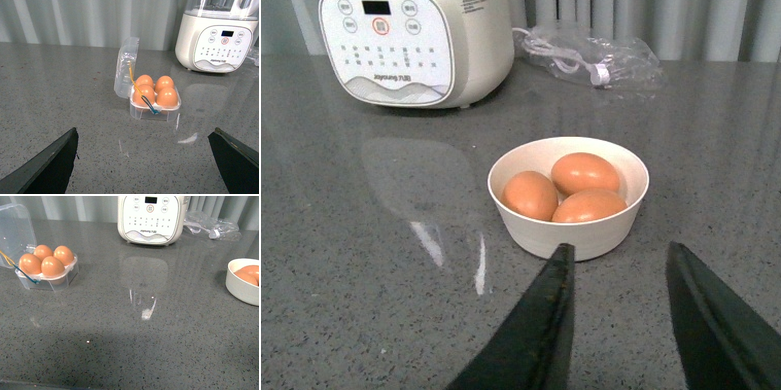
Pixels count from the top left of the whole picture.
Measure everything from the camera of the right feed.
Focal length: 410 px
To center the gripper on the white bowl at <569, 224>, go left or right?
left
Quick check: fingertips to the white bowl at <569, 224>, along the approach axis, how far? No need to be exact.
around 13 cm
